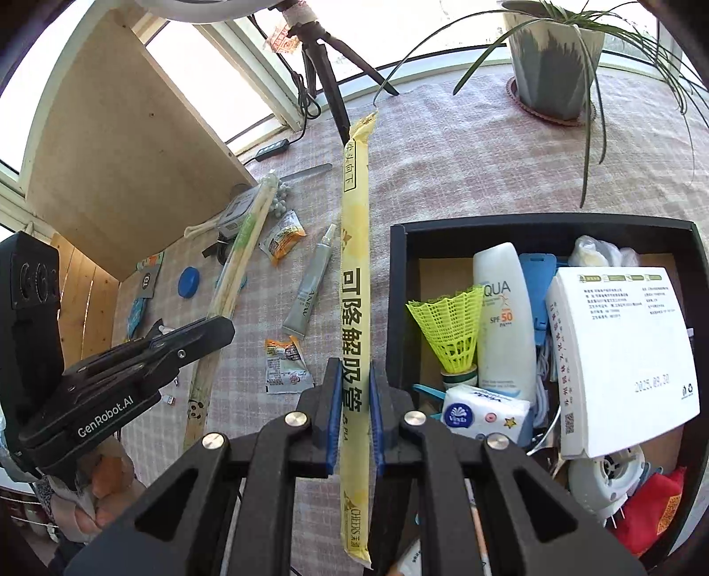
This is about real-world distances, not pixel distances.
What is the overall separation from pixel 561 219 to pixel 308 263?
0.819 feet

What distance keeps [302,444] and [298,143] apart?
1.391ft

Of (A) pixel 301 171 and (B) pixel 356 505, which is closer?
(B) pixel 356 505

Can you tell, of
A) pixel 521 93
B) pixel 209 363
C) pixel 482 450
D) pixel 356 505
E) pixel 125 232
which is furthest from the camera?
pixel 125 232

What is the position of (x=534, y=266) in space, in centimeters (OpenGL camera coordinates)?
(14.4, 2.4, -18.5)

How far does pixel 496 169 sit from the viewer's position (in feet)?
0.782

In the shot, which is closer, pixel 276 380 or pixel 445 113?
pixel 276 380

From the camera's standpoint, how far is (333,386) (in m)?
0.097

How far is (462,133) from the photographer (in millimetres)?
267

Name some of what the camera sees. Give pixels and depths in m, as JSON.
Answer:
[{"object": "smooth white tube", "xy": [503, 319], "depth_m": 0.160}, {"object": "netted yellow shuttlecock", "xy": [448, 324], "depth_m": 0.167}]

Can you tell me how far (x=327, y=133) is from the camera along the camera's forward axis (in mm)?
357

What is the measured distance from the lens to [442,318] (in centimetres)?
16.5

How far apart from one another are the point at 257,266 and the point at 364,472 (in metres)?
0.280

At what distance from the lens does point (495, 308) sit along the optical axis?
0.166 metres

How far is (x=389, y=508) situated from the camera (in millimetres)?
146

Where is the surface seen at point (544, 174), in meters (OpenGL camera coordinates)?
(0.198, 0.127, -0.214)

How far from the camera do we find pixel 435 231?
198 millimetres

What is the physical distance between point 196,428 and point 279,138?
0.445 m
